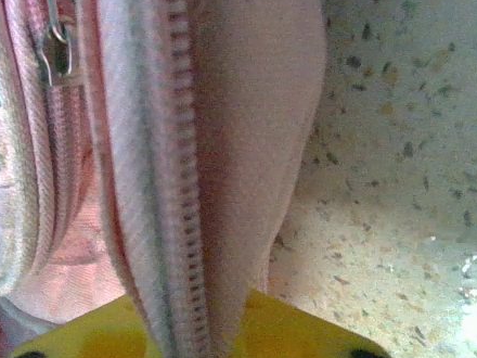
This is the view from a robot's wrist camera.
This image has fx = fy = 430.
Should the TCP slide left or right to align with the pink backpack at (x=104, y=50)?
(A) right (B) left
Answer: B
